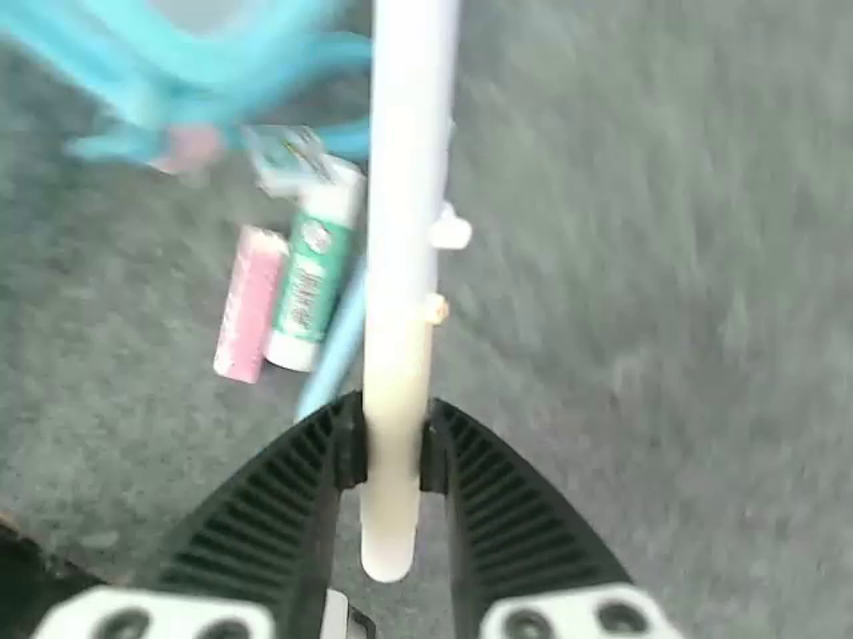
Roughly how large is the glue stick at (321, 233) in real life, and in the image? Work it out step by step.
Real size ~ 8.5 cm
Endpoints: (291, 367), (338, 158)
Apparent size = sqrt((338 - 291)**2 + (367 - 158)**2) = 214 px
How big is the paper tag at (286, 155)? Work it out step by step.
Real size ~ 2.8 cm
Endpoints: (254, 166), (321, 144)
Apparent size = sqrt((321 - 254)**2 + (166 - 144)**2) = 71 px
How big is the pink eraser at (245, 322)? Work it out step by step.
Real size ~ 5.9 cm
Endpoints: (233, 378), (266, 231)
Apparent size = sqrt((266 - 233)**2 + (378 - 231)**2) = 151 px
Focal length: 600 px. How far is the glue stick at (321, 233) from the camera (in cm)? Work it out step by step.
Depth = focal length * real size / apparent size = 600 * 8.5 / 214 = 23.8 cm
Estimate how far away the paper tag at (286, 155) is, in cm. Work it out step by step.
Depth = focal length * real size / apparent size = 600 * 2.8 / 71 = 23.7 cm
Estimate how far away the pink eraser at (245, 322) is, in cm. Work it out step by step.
Depth = focal length * real size / apparent size = 600 * 5.9 / 151 = 23.4 cm
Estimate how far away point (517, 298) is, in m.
0.26
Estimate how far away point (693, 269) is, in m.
0.27
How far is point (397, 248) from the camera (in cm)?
11.0
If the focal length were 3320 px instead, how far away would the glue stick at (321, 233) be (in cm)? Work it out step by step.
Depth = focal length * real size / apparent size = 3320 * 8.5 / 214 = 131.9 cm
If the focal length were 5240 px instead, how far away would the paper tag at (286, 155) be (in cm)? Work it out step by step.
Depth = focal length * real size / apparent size = 5240 * 2.8 / 71 = 206.6 cm
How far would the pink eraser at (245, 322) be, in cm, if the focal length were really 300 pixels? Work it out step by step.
Depth = focal length * real size / apparent size = 300 * 5.9 / 151 = 11.7 cm
